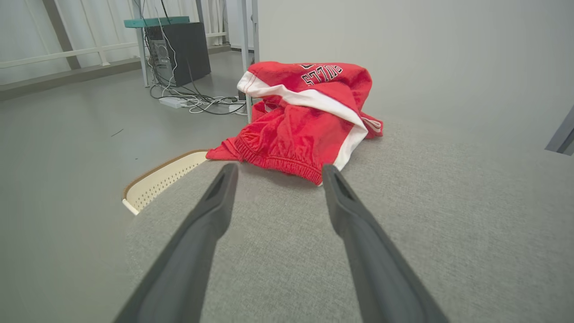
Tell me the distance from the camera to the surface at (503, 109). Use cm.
57.2
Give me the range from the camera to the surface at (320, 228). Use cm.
21.9
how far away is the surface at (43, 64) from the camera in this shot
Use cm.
176.7
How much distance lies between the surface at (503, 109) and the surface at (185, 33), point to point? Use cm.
177.9
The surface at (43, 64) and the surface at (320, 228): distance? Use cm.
277.6
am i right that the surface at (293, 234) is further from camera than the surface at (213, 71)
no
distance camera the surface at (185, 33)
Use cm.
153.1
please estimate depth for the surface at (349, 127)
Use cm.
28.2
